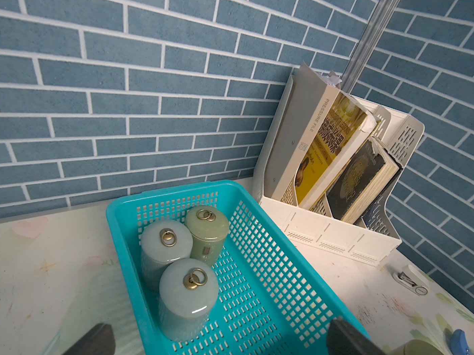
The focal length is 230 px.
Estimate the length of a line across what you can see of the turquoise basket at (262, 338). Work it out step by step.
Real span ≈ 26.0 cm
Edges: (135, 316), (311, 266)
Span in pixels = √((311 − 135)² + (316 − 266)²) = 183 px
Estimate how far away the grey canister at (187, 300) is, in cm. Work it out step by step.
Real span ≈ 7.2 cm
Edges: (159, 299), (216, 301)
Span in pixels = √((216 − 159)² + (301 − 299)²) = 57 px
Depth = focal length × real span / span in pixels = 230 × 7.2 / 57 = 29.1 cm
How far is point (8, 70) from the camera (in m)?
0.317
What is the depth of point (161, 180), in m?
0.574
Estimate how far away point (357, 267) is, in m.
0.545
